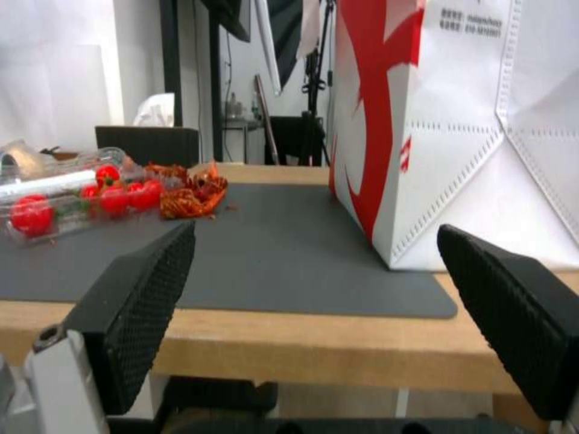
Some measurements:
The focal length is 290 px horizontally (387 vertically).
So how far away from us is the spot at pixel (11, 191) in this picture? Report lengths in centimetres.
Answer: 39 cm
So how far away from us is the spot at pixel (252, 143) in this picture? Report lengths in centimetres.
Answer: 229 cm
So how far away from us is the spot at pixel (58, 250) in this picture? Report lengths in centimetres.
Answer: 29 cm
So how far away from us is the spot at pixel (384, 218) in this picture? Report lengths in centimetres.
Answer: 26 cm
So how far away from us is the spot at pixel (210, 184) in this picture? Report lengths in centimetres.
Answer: 47 cm
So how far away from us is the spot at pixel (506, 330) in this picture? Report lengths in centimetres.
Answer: 9 cm
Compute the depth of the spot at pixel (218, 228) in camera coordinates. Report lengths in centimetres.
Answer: 35 cm
